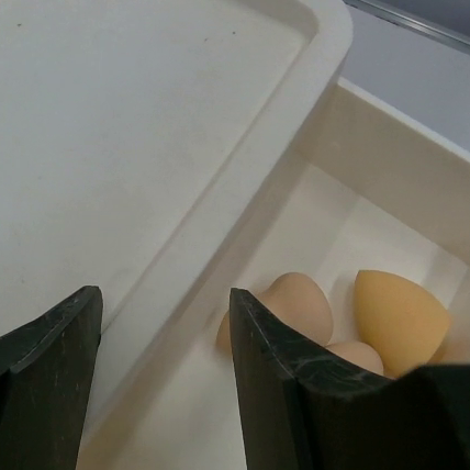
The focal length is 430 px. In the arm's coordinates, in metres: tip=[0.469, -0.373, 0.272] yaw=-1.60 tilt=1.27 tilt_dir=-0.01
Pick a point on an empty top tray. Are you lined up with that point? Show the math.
Empty top tray: at (56, 125)
Where the gripper would land if it went straight down: (164, 299)
Gap right in the picture ≈ -0.049 m
Gap up in the picture ≈ 0.079 m
Picture right, in the arm's axes = (cos(yaw), sin(yaw)) = (cos(-1.60), sin(-1.60)) = (-0.029, -1.000)
Picture up, in the arm's axes = (-sin(yaw), cos(yaw)) = (1.000, -0.029)
Move = gap right × picture right + gap up × picture up = -0.049 × (-0.029, -1.000) + 0.079 × (1.000, -0.029) = (0.080, 0.047) m
Goal = tip + move = (0.469, -0.373) + (0.080, 0.047) = (0.549, -0.326) m
Length of the move = √(0.080² + 0.047²) = 0.093 m
Lined up (within 0.02 m)? 0.093 ≥ 0.02, so no
